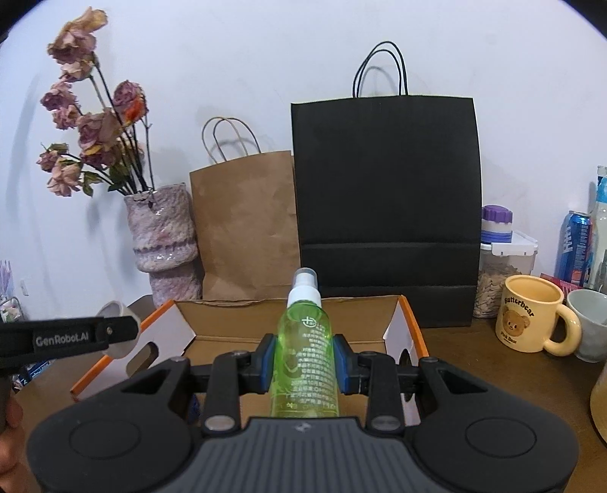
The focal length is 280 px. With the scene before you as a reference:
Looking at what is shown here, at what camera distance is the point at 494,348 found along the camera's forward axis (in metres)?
0.316

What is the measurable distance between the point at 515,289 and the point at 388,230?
217 millimetres

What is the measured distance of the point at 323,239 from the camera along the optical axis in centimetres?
39.4

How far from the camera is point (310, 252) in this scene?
0.404m

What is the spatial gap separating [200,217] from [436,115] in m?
0.437

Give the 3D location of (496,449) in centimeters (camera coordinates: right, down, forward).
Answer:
(4.0, 3.6, 4.0)

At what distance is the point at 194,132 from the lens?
49.1 centimetres

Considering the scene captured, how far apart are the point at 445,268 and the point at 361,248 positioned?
0.410 feet

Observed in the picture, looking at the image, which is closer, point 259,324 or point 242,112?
point 259,324

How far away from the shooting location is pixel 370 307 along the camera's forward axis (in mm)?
359

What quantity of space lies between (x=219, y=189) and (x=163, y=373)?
0.445 m

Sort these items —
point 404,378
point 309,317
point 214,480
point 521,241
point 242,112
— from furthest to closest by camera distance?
point 242,112, point 521,241, point 309,317, point 404,378, point 214,480

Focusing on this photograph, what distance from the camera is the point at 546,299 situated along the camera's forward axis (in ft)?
0.991

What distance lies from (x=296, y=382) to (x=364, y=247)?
30.1cm

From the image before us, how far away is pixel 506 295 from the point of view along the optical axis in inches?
12.35

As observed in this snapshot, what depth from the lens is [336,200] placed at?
37.3cm

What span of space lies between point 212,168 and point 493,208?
47.0 centimetres

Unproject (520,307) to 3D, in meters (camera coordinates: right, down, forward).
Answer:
(0.280, 0.043, 0.285)

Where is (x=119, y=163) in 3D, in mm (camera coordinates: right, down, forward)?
(-321, -191, 383)

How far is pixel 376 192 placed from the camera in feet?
1.169

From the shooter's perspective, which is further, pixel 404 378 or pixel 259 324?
pixel 259 324

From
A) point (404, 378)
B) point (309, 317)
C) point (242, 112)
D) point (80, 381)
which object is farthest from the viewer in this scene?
point (242, 112)
